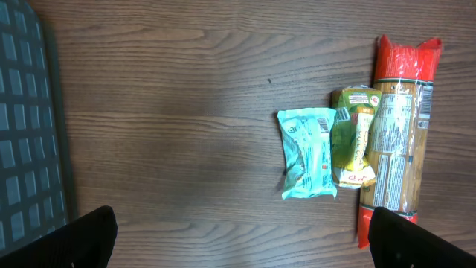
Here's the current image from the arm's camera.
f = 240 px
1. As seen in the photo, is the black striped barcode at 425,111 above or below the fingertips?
above
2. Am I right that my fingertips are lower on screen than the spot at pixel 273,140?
yes
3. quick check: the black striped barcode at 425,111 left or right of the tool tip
right
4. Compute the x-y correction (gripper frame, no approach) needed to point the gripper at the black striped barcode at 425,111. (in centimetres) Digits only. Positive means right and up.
(25.5, -4.3)
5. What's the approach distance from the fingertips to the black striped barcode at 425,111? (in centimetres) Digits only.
23.8
